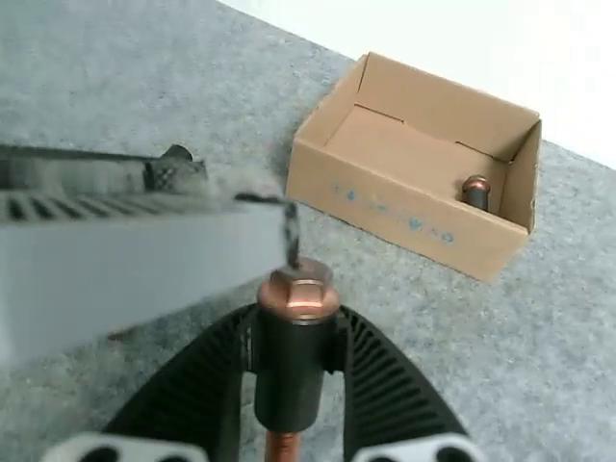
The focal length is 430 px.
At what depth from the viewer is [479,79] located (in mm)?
429

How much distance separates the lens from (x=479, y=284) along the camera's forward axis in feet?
0.949

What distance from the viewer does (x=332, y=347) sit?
0.117 metres

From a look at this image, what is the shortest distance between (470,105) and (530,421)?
249 millimetres

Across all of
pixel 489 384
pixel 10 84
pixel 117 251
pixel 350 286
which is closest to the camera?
pixel 117 251

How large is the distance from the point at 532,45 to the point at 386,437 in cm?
41.4

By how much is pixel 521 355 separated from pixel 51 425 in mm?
242

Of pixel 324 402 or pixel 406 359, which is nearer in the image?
pixel 406 359

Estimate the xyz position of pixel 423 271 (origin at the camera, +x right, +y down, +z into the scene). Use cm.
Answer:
(7.0, 2.7, 28.8)

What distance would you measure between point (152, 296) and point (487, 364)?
213mm

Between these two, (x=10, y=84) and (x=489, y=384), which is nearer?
(x=489, y=384)

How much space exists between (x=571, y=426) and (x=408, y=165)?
0.215m

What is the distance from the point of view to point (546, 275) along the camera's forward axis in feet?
1.004

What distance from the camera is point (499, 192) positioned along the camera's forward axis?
14.18 inches

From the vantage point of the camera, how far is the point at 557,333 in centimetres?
27.1

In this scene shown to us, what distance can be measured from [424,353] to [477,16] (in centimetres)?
31.8

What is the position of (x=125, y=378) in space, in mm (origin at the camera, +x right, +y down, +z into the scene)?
(-92, 70, 207)

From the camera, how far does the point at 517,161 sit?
36.5 centimetres

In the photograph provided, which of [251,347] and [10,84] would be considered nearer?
[251,347]

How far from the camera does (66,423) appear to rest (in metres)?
0.190

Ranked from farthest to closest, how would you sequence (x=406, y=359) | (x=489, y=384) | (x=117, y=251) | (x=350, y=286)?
(x=350, y=286), (x=489, y=384), (x=406, y=359), (x=117, y=251)

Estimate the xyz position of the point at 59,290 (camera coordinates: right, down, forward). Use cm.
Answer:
(-4.2, 0.9, 7.0)

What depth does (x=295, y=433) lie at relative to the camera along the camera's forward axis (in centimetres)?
12.4
